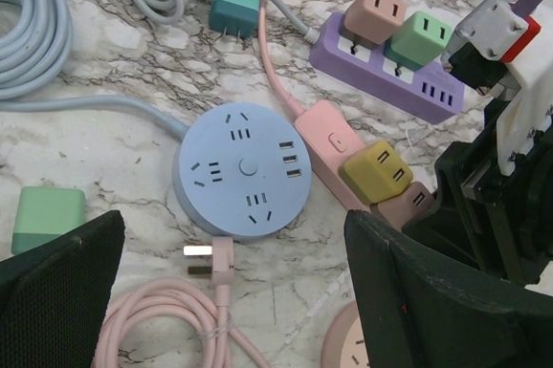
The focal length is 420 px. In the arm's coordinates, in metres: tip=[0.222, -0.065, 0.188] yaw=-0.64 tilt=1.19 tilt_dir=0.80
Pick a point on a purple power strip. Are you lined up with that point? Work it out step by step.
Purple power strip: at (427, 93)
Spot straight below the gripper: (172, 257)
Error right in the image ≈ 0.233 m
Error up in the image ≈ 0.158 m
Image right, in the arm's axes = (cos(yaw), sin(yaw)) = (cos(-0.64), sin(-0.64)) = (0.802, -0.597)
Image up, in the arm's axes = (-sin(yaw), cos(yaw)) = (0.597, 0.802)
Move = error right × image right + error up × image up = 0.233 × (0.802, -0.597) + 0.158 × (0.597, 0.802) = (0.281, -0.012) m
Goal = tip + move = (0.222, -0.065) + (0.281, -0.012) = (0.503, -0.077) m
Distance to move = √(0.281² + (-0.012)²) = 0.281 m
Lined up (within 0.02 m)? 0.281 ≥ 0.02, so no
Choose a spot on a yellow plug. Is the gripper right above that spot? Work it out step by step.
Yellow plug: at (376, 172)
Spot straight below the gripper: (172, 257)
Error right in the image ≈ 0.139 m
Error up in the image ≈ 0.060 m
Image right, in the arm's axes = (cos(yaw), sin(yaw)) = (cos(-0.64), sin(-0.64)) = (0.802, -0.597)
Image up, in the arm's axes = (-sin(yaw), cos(yaw)) = (0.597, 0.802)
Move = error right × image right + error up × image up = 0.139 × (0.802, -0.597) + 0.060 × (0.597, 0.802) = (0.147, -0.035) m
Goal = tip + move = (0.222, -0.065) + (0.147, -0.035) = (0.369, -0.100) m
Distance to move = √(0.147² + (-0.035)²) = 0.151 m
Lined up (within 0.02 m)? 0.151 ≥ 0.02, so no
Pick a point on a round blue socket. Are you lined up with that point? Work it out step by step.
Round blue socket: at (243, 171)
Spot straight below the gripper: (172, 257)
Error right in the image ≈ 0.047 m
Error up in the image ≈ 0.064 m
Image right, in the arm's axes = (cos(yaw), sin(yaw)) = (cos(-0.64), sin(-0.64)) = (0.802, -0.597)
Image up, in the arm's axes = (-sin(yaw), cos(yaw)) = (0.597, 0.802)
Move = error right × image right + error up × image up = 0.047 × (0.802, -0.597) + 0.064 × (0.597, 0.802) = (0.076, 0.023) m
Goal = tip + move = (0.222, -0.065) + (0.076, 0.023) = (0.298, -0.042) m
Distance to move = √(0.076² + 0.023²) = 0.079 m
Lined up (within 0.02 m)? 0.079 ≥ 0.02, so no
